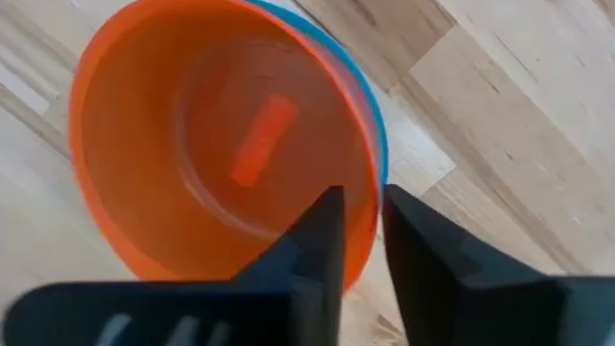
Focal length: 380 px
### What is the Euclidean distance from the gripper fingertips to the red bowl at pixel column 208, row 171? Use millimetres. Digits only.
65

